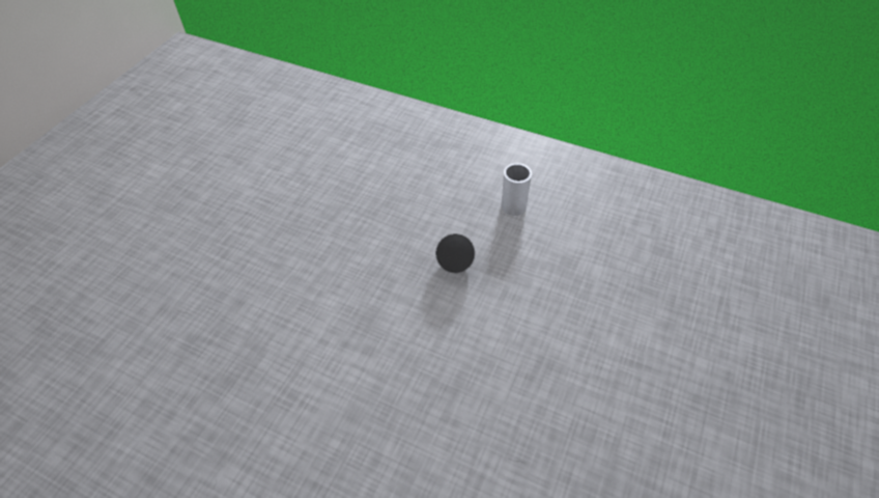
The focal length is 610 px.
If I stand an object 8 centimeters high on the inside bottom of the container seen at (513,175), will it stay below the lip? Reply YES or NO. NO.
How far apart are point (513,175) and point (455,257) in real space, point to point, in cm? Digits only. 14
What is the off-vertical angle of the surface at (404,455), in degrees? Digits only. 90
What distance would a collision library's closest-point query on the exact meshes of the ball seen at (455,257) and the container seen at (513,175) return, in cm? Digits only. 8
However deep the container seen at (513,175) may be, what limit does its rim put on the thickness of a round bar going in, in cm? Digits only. 3
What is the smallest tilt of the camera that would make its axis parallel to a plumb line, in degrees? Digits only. 39
